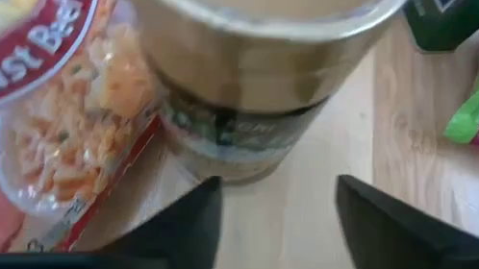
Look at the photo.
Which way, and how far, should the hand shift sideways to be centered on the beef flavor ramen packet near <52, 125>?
Left 7.8 centimetres

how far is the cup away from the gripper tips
Approx. 7.1 centimetres

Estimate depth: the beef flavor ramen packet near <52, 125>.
Approx. 10.3 centimetres

